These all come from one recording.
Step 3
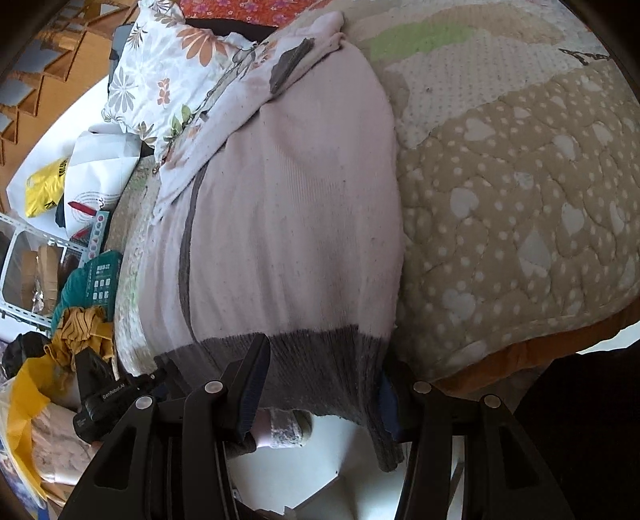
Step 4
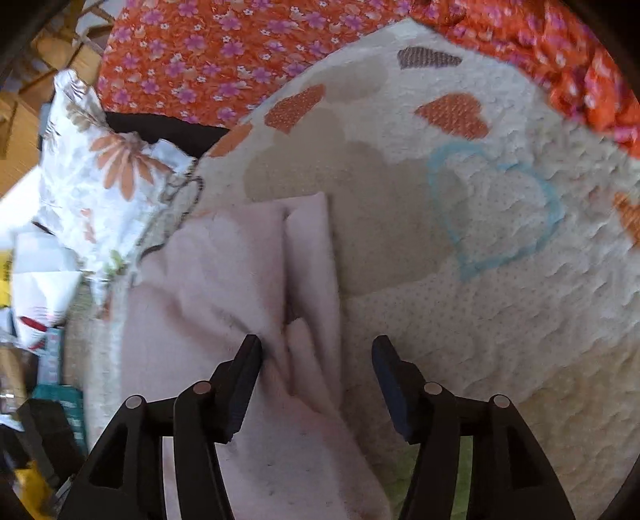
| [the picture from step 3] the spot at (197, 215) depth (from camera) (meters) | 0.209 |
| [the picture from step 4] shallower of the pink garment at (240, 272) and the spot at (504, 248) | spot at (504, 248) |
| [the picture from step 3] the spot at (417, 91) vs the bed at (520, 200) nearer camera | bed at (520, 200) |
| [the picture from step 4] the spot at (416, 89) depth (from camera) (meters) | 0.158 |
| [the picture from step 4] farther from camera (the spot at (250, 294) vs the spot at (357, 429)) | spot at (250, 294) |
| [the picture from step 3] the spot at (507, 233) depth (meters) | 0.068 |
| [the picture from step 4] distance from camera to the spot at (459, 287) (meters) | 0.107 |
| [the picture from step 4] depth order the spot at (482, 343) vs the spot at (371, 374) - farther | spot at (371, 374) |
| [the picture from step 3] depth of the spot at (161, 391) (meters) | 0.259 |
